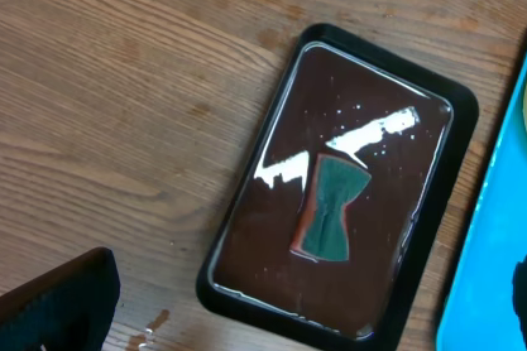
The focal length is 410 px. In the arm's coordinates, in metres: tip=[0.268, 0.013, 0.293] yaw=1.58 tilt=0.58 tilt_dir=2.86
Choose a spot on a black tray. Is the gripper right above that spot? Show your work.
Black tray: pixel (233, 306)
Going straight down, the gripper lands at: (256, 192)
Error right in the picture: about -0.019 m
Error up in the picture: about -0.103 m
Picture right, in the arm's axes = (cos(yaw), sin(yaw)) = (cos(1.58), sin(1.58)) = (-0.009, 1.000)
Picture up, in the arm's axes = (-sin(yaw), cos(yaw)) = (-1.000, -0.009)
Move = error right * picture right + error up * picture up = -0.019 * (-0.009, 1.000) + (-0.103) * (-1.000, -0.009) = (0.103, -0.018) m
New position = tip + move = (0.268, 0.013) + (0.103, -0.018) = (0.371, -0.005) m
Distance to move = sqrt(0.103^2 + (-0.018)^2) = 0.105 m
Lined up (within 0.02 m)? 0.105 >= 0.02, so no
